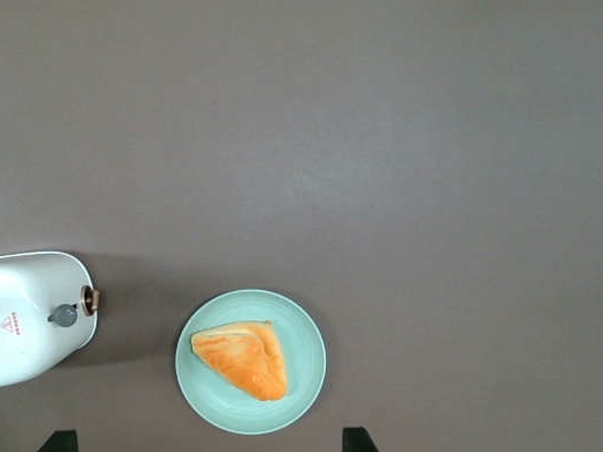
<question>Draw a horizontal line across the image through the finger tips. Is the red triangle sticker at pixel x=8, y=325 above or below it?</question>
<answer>above</answer>
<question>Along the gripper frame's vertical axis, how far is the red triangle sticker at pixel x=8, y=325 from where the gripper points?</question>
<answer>down by 1.5 in</answer>
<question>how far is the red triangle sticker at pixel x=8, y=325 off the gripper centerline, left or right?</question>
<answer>left by 9.0 in</answer>
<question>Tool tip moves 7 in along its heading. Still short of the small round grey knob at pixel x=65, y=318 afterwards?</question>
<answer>yes</answer>
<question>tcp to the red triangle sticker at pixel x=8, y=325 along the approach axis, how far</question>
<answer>approximately 11.4 in</answer>
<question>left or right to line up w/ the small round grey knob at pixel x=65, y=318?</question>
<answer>left</answer>
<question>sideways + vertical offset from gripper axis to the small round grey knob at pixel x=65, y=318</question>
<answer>left by 6.9 in; down by 1.4 in</answer>
